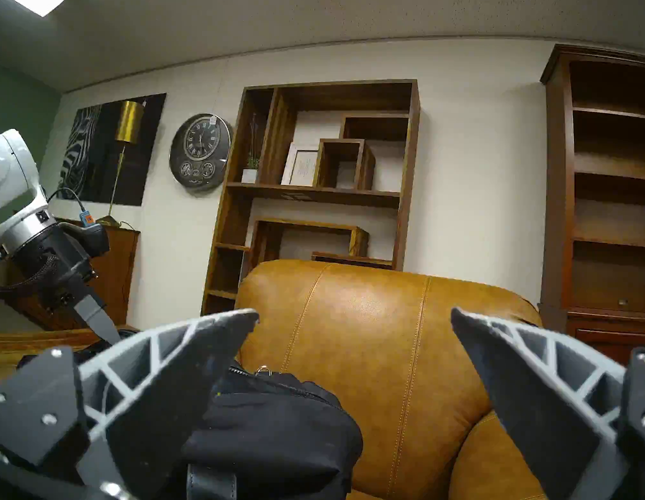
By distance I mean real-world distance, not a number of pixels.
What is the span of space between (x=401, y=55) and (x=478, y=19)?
1.742 ft

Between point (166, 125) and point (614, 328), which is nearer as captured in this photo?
point (614, 328)

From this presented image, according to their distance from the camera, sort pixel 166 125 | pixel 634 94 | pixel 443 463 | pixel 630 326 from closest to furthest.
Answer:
pixel 443 463
pixel 630 326
pixel 634 94
pixel 166 125

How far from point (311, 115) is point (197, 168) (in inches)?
37.23

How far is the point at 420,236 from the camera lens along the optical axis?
174.2cm

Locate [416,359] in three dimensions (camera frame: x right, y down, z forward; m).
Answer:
(0.198, 0.236, 0.654)

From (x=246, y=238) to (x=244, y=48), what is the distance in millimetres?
1521

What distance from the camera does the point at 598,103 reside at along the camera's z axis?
133.0cm

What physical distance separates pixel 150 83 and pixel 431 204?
2797 mm

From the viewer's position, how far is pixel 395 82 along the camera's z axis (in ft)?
5.257

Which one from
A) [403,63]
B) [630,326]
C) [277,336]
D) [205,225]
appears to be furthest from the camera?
[205,225]

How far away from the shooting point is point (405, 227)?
164.4 centimetres

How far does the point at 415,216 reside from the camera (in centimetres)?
176.2

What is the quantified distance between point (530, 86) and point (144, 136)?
9.866 feet

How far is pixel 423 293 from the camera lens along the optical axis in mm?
748

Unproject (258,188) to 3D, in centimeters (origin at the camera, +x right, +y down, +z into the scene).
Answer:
(-39.2, -37.3, 190.3)

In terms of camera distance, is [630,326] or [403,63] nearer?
[630,326]

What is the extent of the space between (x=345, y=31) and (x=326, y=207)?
122.3 centimetres

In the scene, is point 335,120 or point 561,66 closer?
point 561,66

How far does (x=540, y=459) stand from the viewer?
0.209 ft

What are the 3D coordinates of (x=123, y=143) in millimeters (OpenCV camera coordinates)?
(-1628, -845, 2422)

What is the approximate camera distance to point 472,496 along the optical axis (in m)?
0.398

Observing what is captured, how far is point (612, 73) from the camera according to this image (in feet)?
3.911
